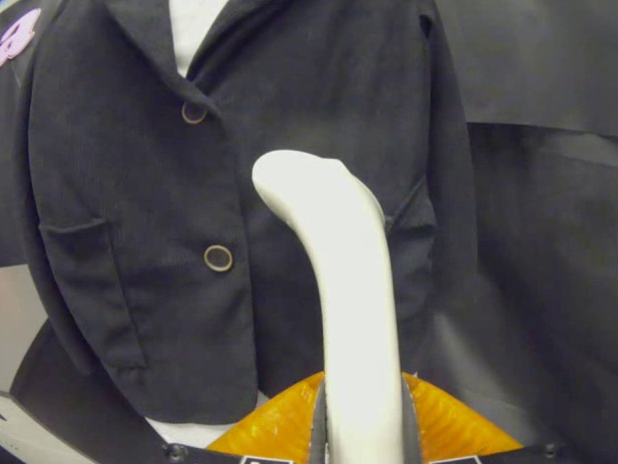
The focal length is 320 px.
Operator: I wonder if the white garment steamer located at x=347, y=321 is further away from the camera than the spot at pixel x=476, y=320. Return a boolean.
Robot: False
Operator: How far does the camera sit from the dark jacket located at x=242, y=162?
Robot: Roughly 22.6 cm.
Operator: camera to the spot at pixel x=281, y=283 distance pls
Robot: Close to 25.5 cm.
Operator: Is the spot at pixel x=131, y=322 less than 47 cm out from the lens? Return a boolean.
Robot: True
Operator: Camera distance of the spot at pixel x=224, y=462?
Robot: I'd estimate 6.2 cm.
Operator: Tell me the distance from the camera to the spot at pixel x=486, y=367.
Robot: Estimated at 61.9 cm.
